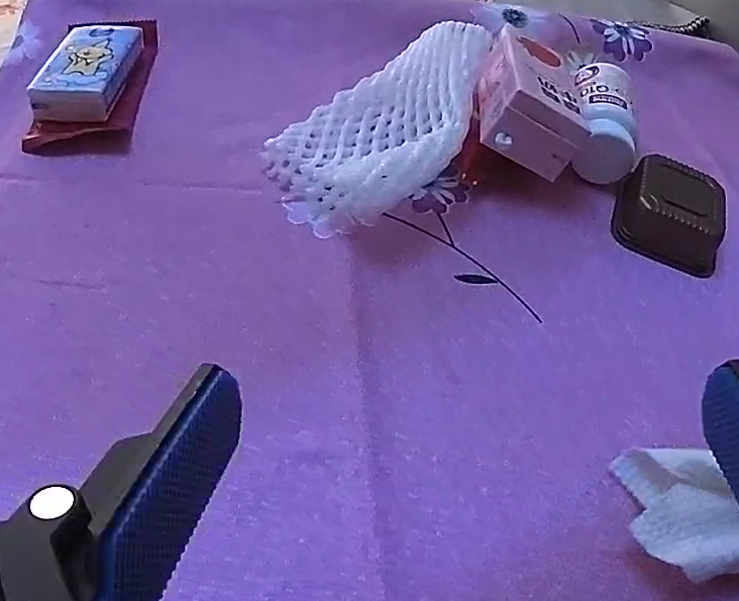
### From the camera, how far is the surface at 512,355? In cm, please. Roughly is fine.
28

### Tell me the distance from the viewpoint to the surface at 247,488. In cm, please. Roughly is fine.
23

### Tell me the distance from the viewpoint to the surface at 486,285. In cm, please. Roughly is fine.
30

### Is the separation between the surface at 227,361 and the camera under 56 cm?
yes

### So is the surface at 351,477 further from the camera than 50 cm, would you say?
no

